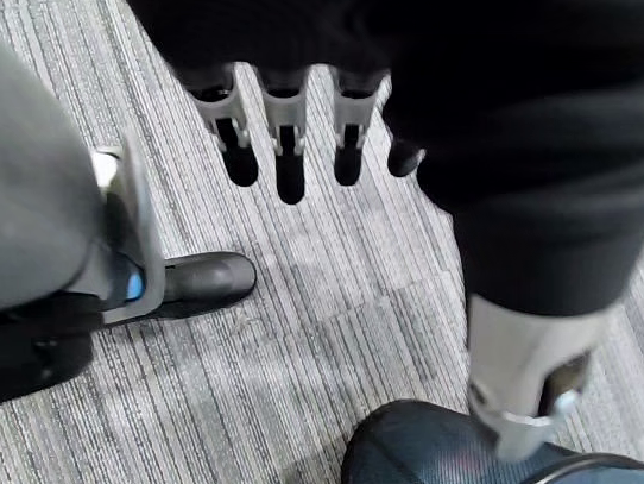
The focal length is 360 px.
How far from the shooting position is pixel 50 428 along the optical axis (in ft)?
1.23

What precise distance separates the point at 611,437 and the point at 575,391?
0.64 metres

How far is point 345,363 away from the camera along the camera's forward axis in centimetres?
45.0

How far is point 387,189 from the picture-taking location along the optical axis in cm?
51.6

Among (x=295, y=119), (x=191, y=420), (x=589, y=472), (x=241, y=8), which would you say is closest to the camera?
(x=241, y=8)

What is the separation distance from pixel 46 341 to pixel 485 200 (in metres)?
0.12

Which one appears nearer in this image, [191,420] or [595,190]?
[595,190]

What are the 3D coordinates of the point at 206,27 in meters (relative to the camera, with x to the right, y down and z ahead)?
(-0.022, -0.042, 0.073)

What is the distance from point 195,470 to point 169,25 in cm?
44.9

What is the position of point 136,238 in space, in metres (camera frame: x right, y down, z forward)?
(-0.086, -0.001, 0.169)

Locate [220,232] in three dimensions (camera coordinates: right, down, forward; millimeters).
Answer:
(-125, -11, 451)

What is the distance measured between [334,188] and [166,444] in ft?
1.21

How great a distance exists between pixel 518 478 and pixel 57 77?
0.61m

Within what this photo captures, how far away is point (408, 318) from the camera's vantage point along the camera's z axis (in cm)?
48.2

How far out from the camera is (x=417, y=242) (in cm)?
51.0

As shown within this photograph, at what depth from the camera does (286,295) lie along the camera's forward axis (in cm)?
45.3

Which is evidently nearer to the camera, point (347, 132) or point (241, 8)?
point (241, 8)

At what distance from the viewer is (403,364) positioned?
0.47 metres

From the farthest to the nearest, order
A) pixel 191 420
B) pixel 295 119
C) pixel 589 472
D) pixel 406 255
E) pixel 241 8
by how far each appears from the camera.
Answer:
1. pixel 406 255
2. pixel 191 420
3. pixel 589 472
4. pixel 295 119
5. pixel 241 8

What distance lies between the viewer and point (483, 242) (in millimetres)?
59

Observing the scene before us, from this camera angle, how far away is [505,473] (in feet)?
0.77

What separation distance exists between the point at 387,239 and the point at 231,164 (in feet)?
1.18
